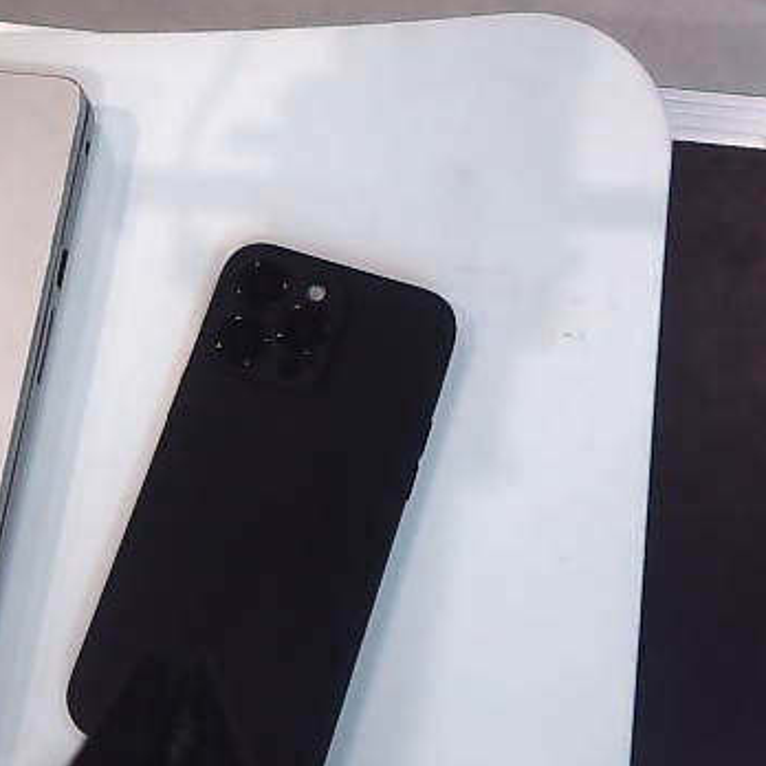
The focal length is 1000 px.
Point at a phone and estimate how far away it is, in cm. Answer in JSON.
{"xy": [267, 513], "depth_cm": 30.4}
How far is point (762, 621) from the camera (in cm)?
43.2
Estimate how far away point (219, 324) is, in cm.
32.7
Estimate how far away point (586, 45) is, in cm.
34.2
